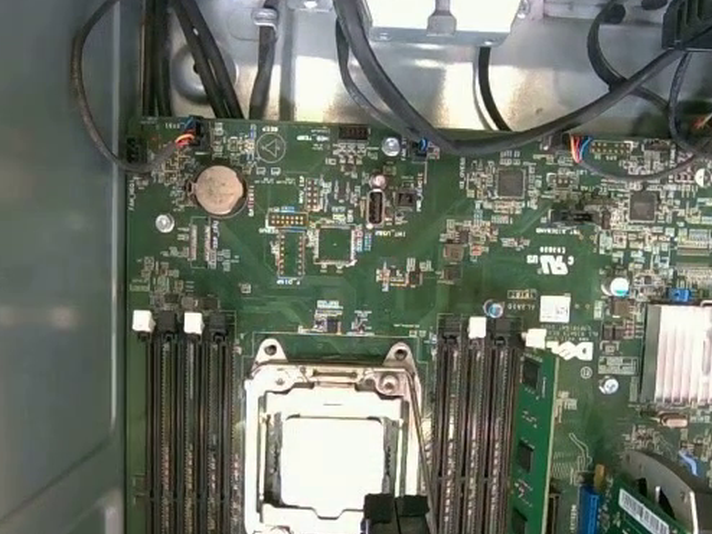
depth from camera for the cover at pixel (329, 378)
Answer in a sentence. -> The camera is separated from the cover at pixel (329, 378) by 24.1 cm.
For this image, determine the depth of the socket at pixel (264, 533). Answer in a sentence. -> The distance between the lens and the socket at pixel (264, 533) is 24.5 cm.
Camera distance of the green board at pixel (342, 233)? Answer in a sentence. -> The green board at pixel (342, 233) sits 24.5 cm from the camera.
distance from camera to the point at (32, 401)? Answer in a sentence. -> The estimated depth of the point at (32, 401) from the camera is 17.9 cm.
Is the camera more than 10 cm away from the chip at pixel (327, 465)? (Y/N) -> Y
Using depth, how far is the chip at pixel (327, 465) from the green board at pixel (342, 233)? Answer in a sentence. -> The green board at pixel (342, 233) lies at a distance from the chip at pixel (327, 465) of about 9.9 cm.
distance camera the point at (698, 237)
Answer in a sentence. -> The distance from the camera to the point at (698, 237) is 24.6 cm.
How far is the point at (203, 293) located from the socket at pixel (264, 533)? Answer in a sentence. -> Between the point at (203, 293) and the socket at pixel (264, 533), the distance is 10.8 cm.
